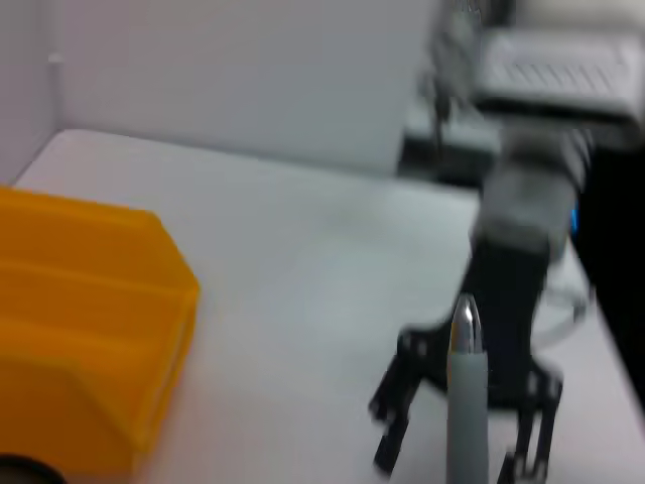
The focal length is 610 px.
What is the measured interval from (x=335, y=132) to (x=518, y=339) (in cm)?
43.1

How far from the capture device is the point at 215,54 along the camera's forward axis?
0.68 m

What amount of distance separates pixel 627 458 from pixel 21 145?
63.1 cm

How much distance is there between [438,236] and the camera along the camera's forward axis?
65.9cm

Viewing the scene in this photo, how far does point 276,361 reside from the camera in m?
0.49

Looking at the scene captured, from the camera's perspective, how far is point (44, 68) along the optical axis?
681 millimetres

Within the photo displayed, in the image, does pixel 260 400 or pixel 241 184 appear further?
pixel 241 184

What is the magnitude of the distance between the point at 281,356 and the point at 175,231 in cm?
18.2

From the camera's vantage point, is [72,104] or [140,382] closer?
[140,382]

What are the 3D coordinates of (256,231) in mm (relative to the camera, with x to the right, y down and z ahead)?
(-60, -13, 619)

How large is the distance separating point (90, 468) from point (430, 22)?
529mm

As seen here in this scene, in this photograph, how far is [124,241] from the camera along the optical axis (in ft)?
1.40

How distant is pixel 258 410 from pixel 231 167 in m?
0.33

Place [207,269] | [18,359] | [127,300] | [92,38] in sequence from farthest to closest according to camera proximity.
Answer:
[92,38]
[207,269]
[127,300]
[18,359]

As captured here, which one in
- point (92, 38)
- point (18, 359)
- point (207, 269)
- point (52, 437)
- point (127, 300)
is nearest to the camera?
point (18, 359)

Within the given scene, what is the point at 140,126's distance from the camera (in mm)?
732

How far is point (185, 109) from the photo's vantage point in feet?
2.36

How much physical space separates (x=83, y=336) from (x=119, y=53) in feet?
1.15

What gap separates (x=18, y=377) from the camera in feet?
1.06

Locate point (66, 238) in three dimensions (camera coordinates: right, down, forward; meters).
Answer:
(-0.172, -0.004, 0.427)

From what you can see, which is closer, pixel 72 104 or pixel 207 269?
pixel 207 269

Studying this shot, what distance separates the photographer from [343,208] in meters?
0.67

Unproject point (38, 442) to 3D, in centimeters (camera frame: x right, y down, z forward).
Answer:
(-16.2, 11.6, 36.2)
